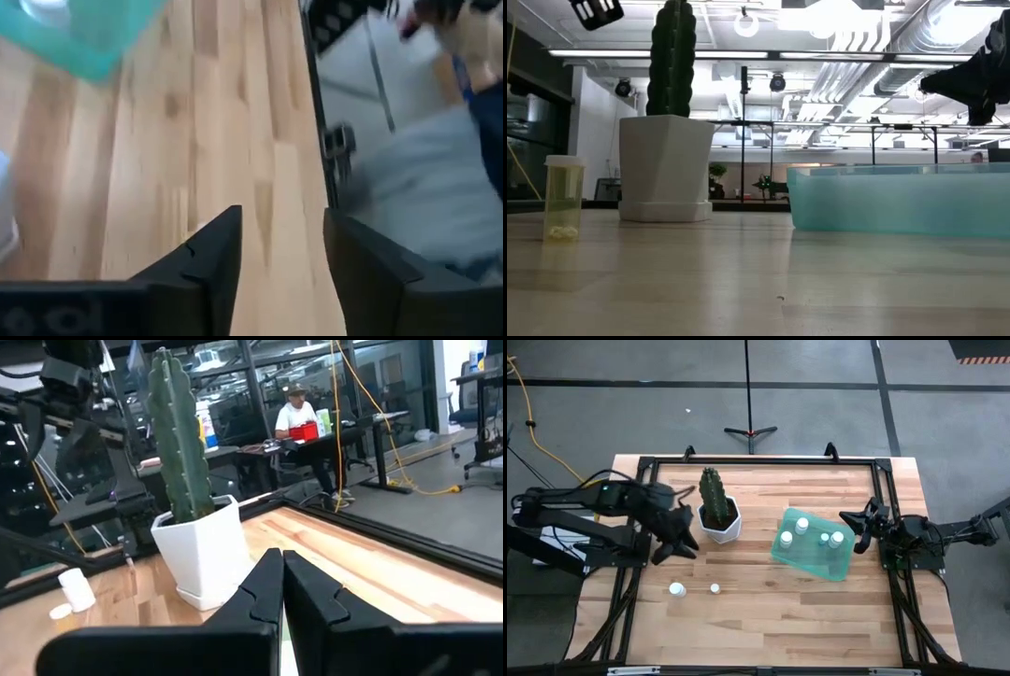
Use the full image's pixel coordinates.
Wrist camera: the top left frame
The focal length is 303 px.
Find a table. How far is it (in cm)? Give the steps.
Pixel: (279, 271)
Edge pixels: (17, 192), (320, 161)
Apparent span = √((320 - 17)² + (192 - 161)²) = 305 px
True span ≈ 41.9 cm
Depth = focal length · true span / apparent span = 303 · 41.9 / 305 = 41.6 cm
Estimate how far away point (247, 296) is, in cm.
37.2
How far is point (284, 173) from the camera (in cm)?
48.0
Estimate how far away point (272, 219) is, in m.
0.434
